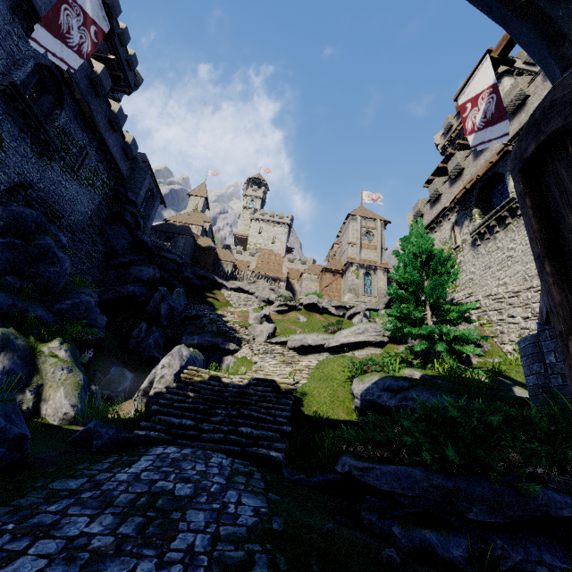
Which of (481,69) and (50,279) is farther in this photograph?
(50,279)

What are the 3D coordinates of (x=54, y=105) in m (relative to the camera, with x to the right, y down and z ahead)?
(-15.34, -12.01, 18.98)

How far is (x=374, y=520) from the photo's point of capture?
185 inches

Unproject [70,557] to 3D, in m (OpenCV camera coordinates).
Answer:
(-2.07, 2.60, 2.74)

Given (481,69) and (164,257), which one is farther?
(164,257)

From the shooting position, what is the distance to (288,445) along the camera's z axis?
7688 millimetres

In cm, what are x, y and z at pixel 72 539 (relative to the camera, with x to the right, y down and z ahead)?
(-223, 265, 299)

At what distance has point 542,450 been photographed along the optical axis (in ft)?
11.2

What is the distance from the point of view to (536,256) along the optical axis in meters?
1.71

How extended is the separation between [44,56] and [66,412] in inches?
825

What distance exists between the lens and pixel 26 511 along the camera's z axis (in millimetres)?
3367

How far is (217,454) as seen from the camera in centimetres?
631

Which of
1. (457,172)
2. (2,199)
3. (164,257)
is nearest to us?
(2,199)

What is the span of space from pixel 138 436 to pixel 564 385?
328 inches

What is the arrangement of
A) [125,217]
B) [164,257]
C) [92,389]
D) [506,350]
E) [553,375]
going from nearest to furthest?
[553,375] < [92,389] < [506,350] < [125,217] < [164,257]

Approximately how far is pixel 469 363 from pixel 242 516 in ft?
48.1

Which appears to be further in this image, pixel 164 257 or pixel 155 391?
pixel 164 257

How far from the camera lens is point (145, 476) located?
469cm

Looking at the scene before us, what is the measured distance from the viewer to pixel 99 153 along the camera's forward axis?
23.6 meters

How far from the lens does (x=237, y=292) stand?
123 ft

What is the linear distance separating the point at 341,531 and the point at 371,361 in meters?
8.39

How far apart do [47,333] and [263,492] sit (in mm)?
12080

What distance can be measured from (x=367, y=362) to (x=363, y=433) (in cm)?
602
